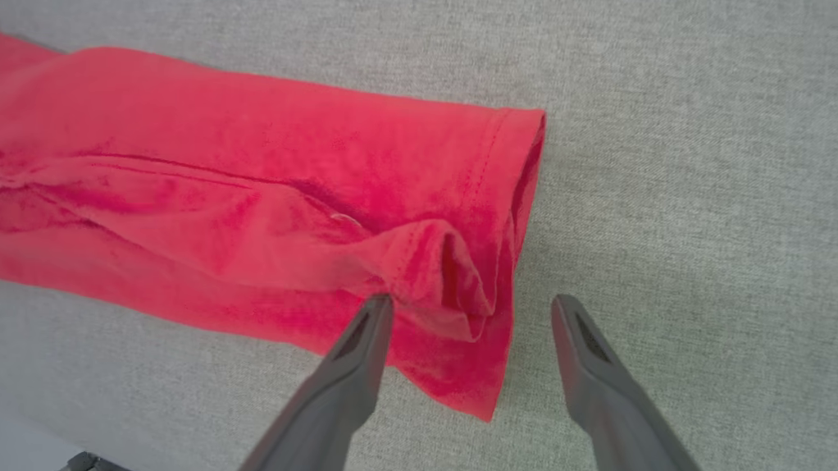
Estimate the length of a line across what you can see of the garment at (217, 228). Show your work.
Real size: about 11.5 cm
Edge pixels: (201, 328), (244, 74)
Apparent size = sqrt((244 - 201)^2 + (328 - 74)^2) = 258 px
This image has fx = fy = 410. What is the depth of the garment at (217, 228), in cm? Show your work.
Depth = focal length * real size / apparent size = 410 * 11.5 / 258 = 18.3 cm
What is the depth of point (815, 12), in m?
0.153
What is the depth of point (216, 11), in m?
0.199
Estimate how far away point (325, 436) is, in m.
0.069
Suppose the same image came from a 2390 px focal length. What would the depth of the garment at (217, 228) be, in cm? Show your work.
Depth = focal length * real size / apparent size = 2390 * 11.5 / 258 = 106.5 cm
